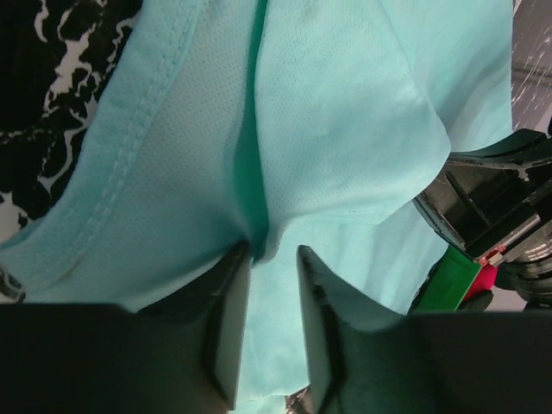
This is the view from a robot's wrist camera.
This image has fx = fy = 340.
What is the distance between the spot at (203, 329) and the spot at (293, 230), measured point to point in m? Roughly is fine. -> 0.12
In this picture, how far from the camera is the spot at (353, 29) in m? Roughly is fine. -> 0.13
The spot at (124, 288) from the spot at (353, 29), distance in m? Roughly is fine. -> 0.13
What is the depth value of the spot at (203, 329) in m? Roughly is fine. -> 0.07
